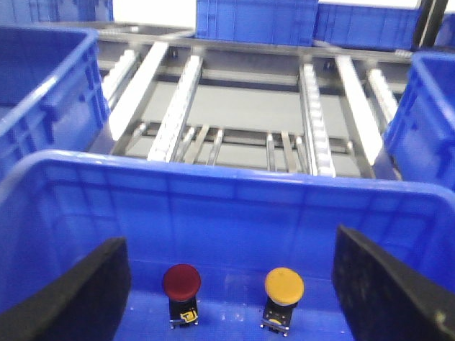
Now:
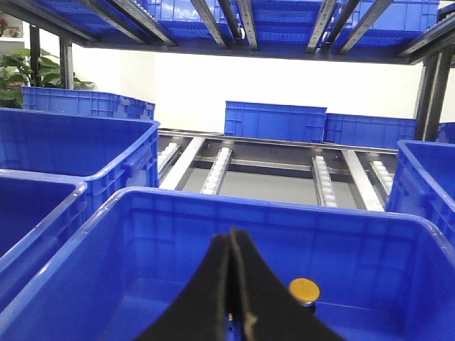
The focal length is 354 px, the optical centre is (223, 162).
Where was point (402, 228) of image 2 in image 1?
[419, 203]
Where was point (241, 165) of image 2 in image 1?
[215, 80]
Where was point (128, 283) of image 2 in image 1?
[63, 265]
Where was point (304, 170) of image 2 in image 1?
[290, 85]
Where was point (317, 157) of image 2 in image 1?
[306, 67]
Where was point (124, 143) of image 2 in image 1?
[56, 61]
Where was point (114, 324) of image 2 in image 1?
hidden
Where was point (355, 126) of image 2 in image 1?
[349, 19]
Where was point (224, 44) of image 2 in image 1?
out of view
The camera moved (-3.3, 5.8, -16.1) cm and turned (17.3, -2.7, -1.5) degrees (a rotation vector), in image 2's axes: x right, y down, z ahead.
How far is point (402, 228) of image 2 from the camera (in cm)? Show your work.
In image 1: (419, 203)
Lens distortion: small
Corrected for the turn = (419, 203) rotated by (-17.3, 2.7, 1.5) degrees = (458, 328)
Disparity in y = 328 - 228 = 100 px
Pixels from centre = 328 - 162 = 166 px
Depth = (focal length × move down - pixels from centre × move ahead) / disparity = (354 × 5.8 - 166 × (-16.1)) / 100 = (2053.2 - (-2672.6)) / 100 = 4725.8 / 100 = 47.3 cm
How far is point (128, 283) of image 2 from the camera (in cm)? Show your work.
In image 1: (63, 265)
Lens distortion: small
Corrected for the turn = (63, 265) rotated by (-17.3, 2.7, 1.5) degrees = (57, 388)
Disparity in y = 388 - 283 = 105 px
Pixels from centre = 388 - 162 = 226 px
Depth = (focal length × move down - pixels from centre × move ahead) / disparity = (354 × 5.8 - 226 × (-16.1)) / 105 = (2053.2 - (-3638.6)) / 105 = 5691.8 / 105 = 54.2 cm
